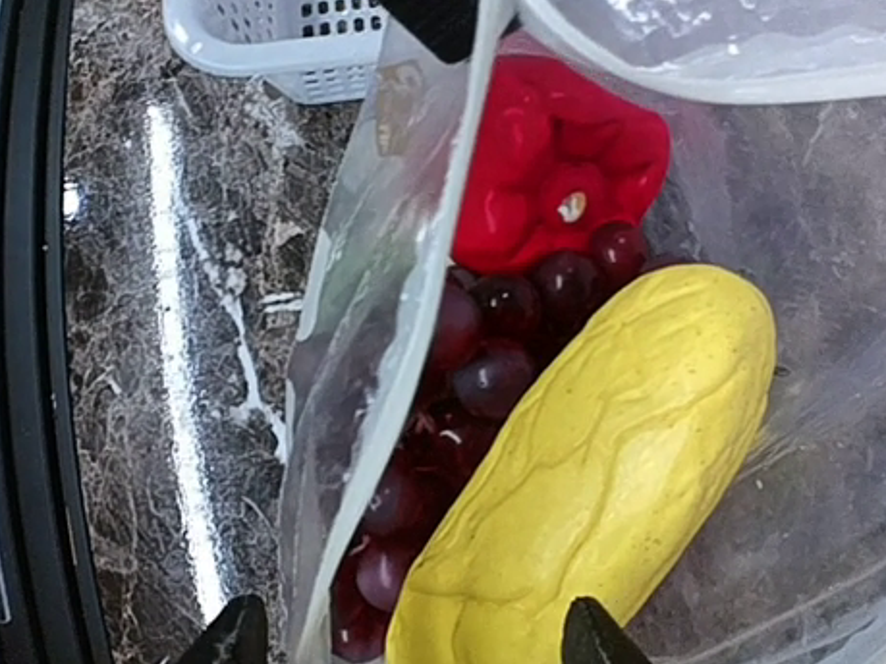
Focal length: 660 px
> To get to the bag at (852, 114) in this view, which way must the red pepper slide, left or right?
right
> Which side should the gripper move toward to increase its distance from the lumpy yellow fruit at (620, 448)?
left
> Looking from the lumpy yellow fruit at (620, 448) in the image, is the red pepper up or down?
up
> For the lumpy yellow fruit at (620, 448) to reach the red pepper, which depth direction relative to the camera is needed: farther or closer?
farther
> The bag at (852, 114) is the goal; which way does the red pepper move relative to the camera: farther or closer?
farther
